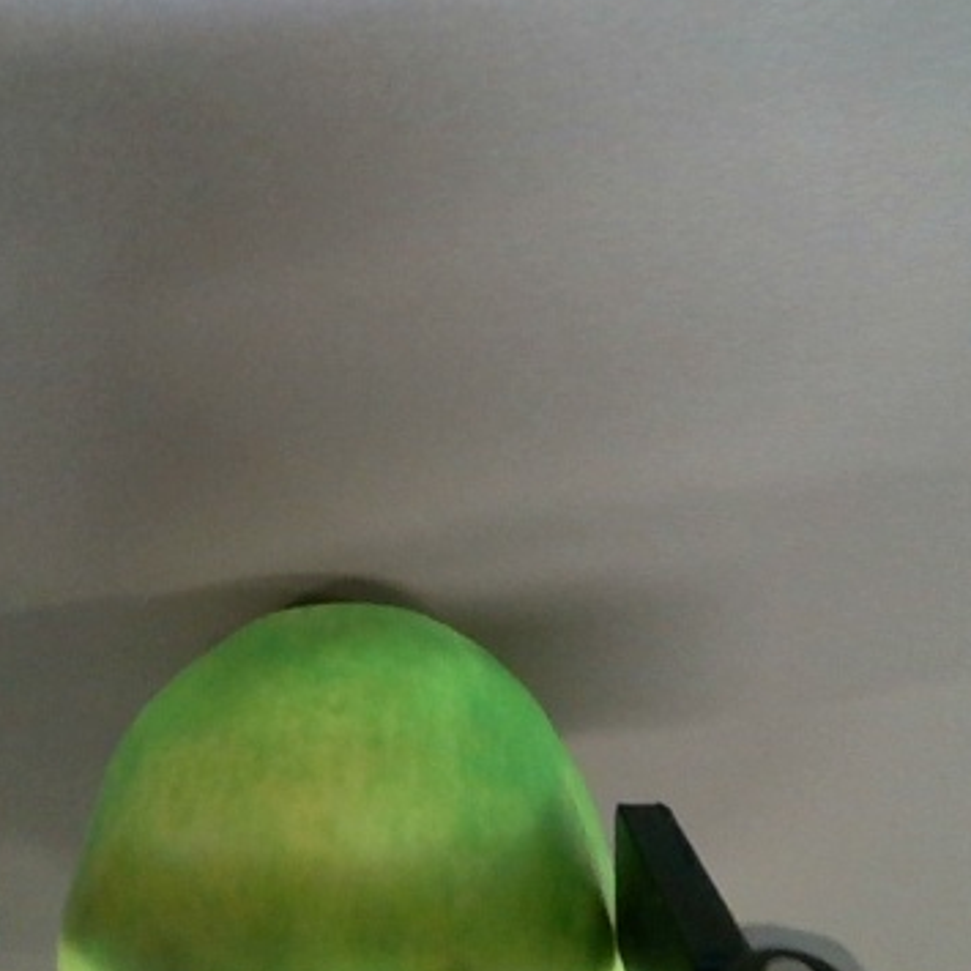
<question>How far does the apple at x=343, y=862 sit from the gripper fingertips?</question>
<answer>Around 0.036 metres.</answer>
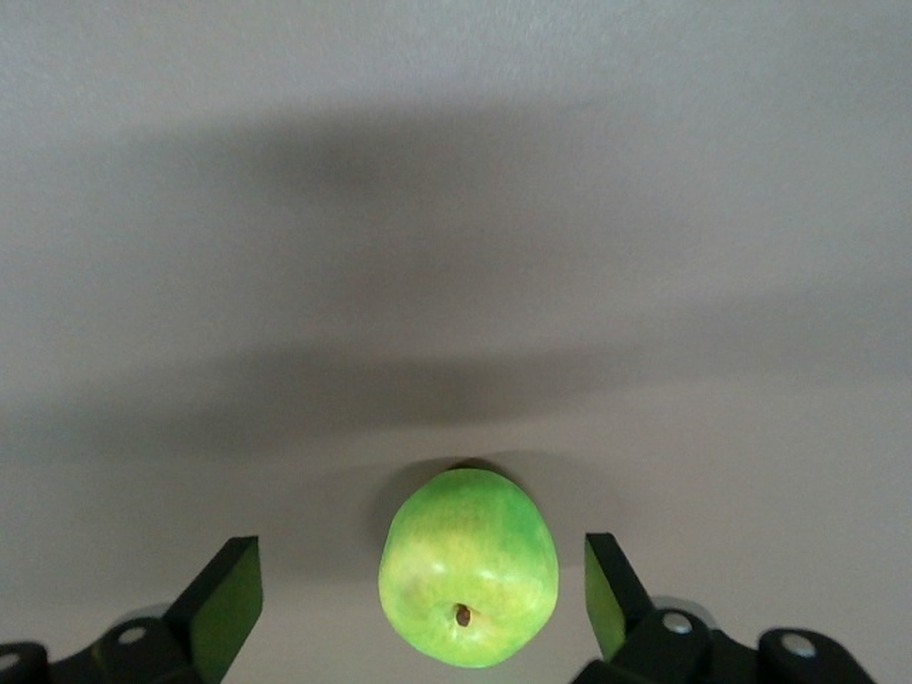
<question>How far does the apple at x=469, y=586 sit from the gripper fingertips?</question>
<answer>Around 0.073 metres.</answer>
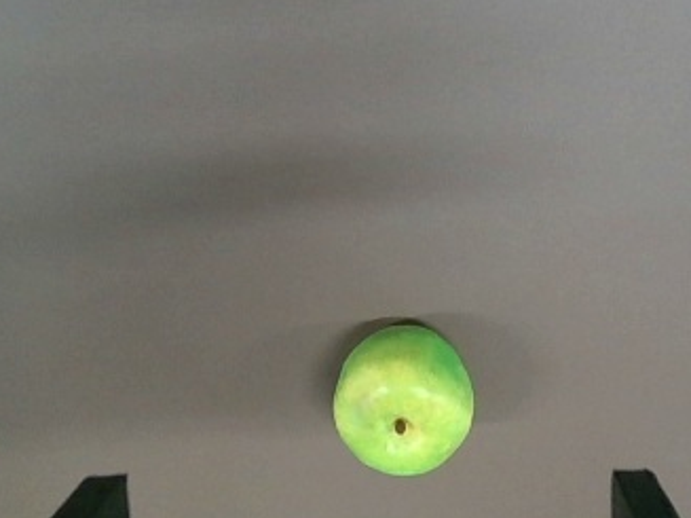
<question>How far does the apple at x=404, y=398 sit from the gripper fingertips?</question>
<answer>Around 0.291 metres.</answer>
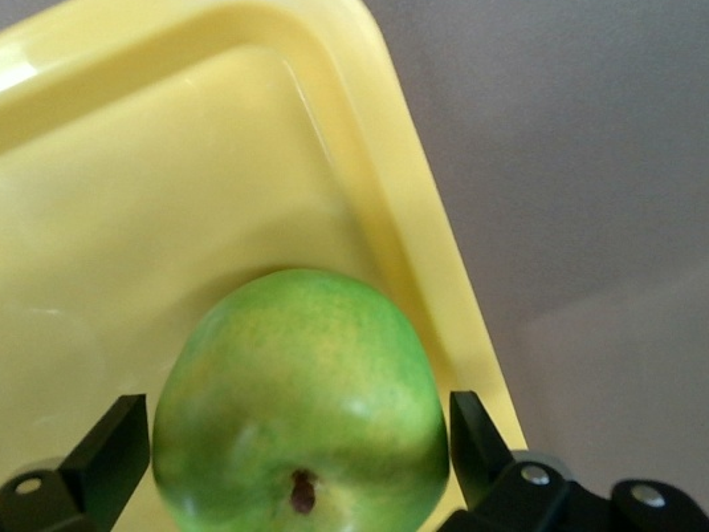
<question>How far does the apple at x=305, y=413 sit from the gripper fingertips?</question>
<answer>Around 0.047 metres.</answer>
